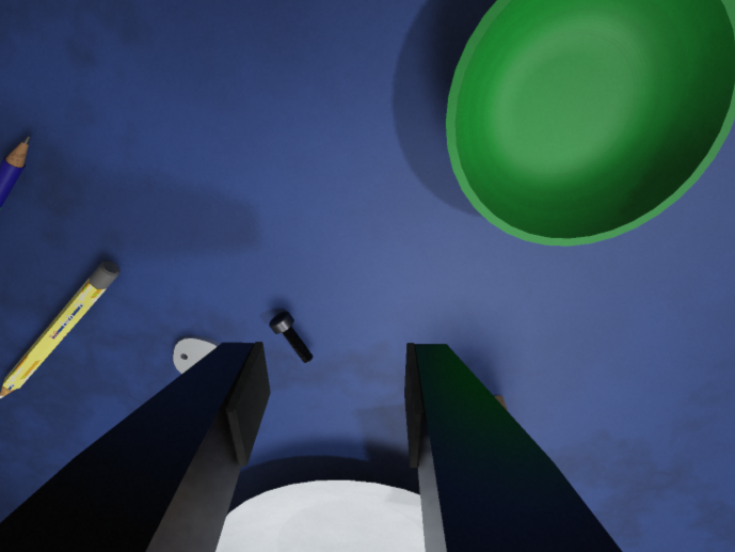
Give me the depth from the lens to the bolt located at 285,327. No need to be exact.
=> 193 mm
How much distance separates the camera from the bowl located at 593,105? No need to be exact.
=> 148 mm
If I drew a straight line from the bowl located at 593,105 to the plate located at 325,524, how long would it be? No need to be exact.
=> 280 mm
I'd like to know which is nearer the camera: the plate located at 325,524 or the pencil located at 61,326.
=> The pencil
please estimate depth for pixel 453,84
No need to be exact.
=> 129 mm
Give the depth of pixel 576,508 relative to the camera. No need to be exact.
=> 57 mm
